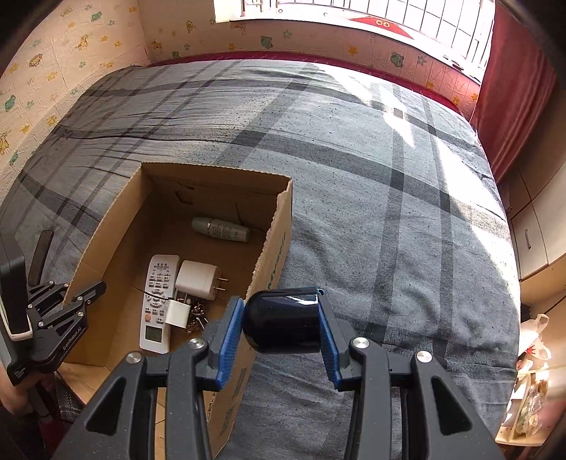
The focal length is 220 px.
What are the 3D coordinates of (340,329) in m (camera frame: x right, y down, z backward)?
(0.026, 0.035, -0.085)

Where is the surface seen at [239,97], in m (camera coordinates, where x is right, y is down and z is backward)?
(-0.111, -0.418, -0.504)

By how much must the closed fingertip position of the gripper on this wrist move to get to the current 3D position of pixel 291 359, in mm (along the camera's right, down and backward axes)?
(13, 97, -103)

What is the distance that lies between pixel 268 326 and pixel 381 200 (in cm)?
31.7

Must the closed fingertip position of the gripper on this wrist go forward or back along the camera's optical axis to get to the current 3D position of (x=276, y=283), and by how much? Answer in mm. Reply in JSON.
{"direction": "forward", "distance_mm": 123}

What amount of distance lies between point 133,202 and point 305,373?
0.308m

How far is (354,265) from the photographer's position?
0.939 ft

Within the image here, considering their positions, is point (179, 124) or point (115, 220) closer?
point (115, 220)

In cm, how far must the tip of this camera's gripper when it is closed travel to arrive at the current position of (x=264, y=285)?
5.8

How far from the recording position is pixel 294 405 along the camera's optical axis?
0.675 feet

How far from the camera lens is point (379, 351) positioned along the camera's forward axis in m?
0.069

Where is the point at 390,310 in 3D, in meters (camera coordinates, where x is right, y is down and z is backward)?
(0.147, 0.085, -0.252)

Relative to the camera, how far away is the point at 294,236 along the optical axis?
0.308 metres

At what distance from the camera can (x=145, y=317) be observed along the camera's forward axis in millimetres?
236

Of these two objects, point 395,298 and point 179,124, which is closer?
point 395,298

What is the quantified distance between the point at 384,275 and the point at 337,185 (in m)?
0.167

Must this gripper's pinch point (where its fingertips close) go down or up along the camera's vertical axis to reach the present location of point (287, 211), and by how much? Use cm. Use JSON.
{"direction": "up", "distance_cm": 7.0}

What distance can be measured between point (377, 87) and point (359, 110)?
8.26 inches

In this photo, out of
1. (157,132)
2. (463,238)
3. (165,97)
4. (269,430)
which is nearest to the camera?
(269,430)

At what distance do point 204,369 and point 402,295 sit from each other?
10.93 inches

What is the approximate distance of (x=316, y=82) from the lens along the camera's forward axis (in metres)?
0.529

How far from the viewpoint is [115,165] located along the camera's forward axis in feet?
1.331

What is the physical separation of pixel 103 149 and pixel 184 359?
2.311 feet

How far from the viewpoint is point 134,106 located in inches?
21.74

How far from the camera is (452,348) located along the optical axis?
0.215 metres

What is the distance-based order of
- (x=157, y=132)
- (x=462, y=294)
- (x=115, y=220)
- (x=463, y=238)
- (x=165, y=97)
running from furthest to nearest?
(x=165, y=97)
(x=157, y=132)
(x=463, y=238)
(x=462, y=294)
(x=115, y=220)

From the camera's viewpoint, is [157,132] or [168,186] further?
[157,132]
